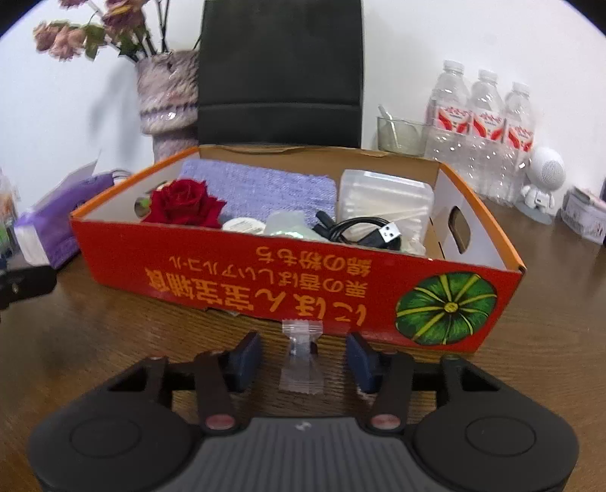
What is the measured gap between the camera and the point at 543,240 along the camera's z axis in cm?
30.1

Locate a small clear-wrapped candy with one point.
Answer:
[301,359]

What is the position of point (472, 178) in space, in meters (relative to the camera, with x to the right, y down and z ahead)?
(0.282, -0.158, 0.393)

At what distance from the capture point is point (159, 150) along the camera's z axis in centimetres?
42.3

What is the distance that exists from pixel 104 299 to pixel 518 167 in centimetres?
58.8

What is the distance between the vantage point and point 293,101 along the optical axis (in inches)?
13.23

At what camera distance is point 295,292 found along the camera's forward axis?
0.509ft

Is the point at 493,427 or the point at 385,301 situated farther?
the point at 385,301

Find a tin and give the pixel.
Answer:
(584,215)

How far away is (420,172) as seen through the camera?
30.0cm

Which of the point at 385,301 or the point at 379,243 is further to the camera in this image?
the point at 379,243

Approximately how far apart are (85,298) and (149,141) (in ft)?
1.63

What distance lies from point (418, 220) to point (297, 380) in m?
0.17

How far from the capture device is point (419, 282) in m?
0.13

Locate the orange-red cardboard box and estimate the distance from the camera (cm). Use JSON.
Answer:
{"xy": [303, 280], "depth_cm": 14.8}

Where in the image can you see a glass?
(399, 136)

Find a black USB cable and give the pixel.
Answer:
[360,231]

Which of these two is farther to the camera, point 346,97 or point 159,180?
point 346,97

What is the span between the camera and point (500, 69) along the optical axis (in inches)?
11.40

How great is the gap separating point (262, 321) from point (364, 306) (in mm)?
71

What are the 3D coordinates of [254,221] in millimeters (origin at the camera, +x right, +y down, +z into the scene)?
(-38, -39, 208)

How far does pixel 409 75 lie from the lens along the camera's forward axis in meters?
0.35

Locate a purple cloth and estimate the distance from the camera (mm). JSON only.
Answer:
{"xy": [261, 189], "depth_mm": 232}
